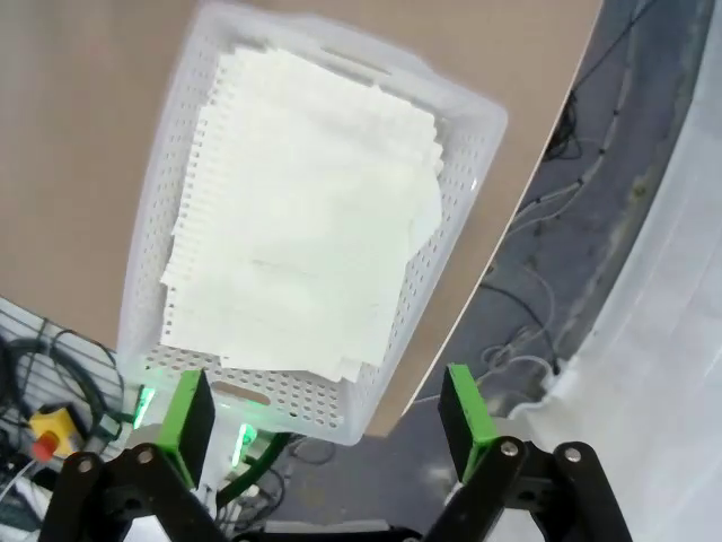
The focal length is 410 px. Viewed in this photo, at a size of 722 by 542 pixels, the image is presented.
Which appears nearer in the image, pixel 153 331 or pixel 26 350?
pixel 153 331

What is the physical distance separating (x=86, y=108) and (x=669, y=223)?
1639 millimetres

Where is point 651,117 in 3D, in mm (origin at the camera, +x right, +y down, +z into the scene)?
(1093, -615, 1179)

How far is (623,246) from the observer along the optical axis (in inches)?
52.79

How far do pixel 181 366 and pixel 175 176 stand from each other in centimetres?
15.9

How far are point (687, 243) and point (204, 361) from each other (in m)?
1.48

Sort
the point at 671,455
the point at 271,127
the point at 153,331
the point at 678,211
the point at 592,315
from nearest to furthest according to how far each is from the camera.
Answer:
the point at 271,127 → the point at 153,331 → the point at 671,455 → the point at 678,211 → the point at 592,315

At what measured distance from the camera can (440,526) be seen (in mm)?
74

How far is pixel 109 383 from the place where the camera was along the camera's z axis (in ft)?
1.72

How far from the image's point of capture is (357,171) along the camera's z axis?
12.12 inches

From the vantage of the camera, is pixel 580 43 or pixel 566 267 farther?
pixel 566 267

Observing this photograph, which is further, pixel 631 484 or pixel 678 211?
pixel 678 211

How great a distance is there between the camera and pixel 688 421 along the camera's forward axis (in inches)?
34.43

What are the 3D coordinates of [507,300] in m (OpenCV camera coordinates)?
(0.516, 0.069, 1.389)

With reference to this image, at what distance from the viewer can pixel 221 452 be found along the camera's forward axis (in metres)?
0.48

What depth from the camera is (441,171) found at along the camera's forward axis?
314 mm

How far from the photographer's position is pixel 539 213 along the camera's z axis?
1.29 m

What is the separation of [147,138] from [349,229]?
0.19m

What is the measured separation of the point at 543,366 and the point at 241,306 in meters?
1.46

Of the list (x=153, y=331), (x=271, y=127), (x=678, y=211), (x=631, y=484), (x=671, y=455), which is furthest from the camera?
(x=678, y=211)

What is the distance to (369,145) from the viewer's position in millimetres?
304

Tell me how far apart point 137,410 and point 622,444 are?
131.6 centimetres

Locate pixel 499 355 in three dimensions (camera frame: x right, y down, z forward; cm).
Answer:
(51.6, 27.6, 146.2)
